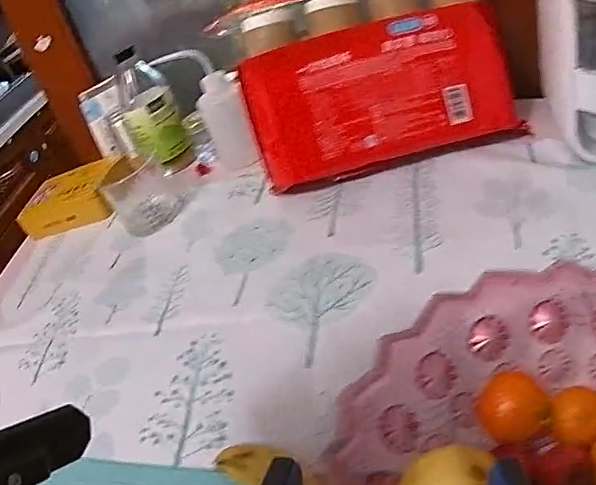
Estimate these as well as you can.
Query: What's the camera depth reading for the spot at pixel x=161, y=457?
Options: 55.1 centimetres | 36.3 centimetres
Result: 36.3 centimetres
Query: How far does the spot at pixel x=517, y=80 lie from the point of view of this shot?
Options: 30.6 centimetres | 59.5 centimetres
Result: 59.5 centimetres
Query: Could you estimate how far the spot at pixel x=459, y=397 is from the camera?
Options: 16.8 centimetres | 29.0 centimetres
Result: 29.0 centimetres
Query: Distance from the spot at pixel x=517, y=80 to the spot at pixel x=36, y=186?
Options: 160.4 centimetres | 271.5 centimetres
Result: 160.4 centimetres
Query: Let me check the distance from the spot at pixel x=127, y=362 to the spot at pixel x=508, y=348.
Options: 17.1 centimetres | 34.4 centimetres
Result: 34.4 centimetres
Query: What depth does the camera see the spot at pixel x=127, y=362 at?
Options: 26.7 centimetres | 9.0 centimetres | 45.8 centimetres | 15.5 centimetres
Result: 45.8 centimetres
